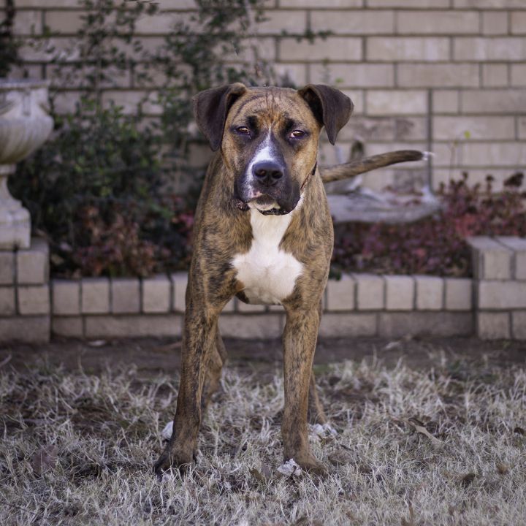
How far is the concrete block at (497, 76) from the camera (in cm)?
720.7
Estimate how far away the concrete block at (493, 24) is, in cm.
717.2
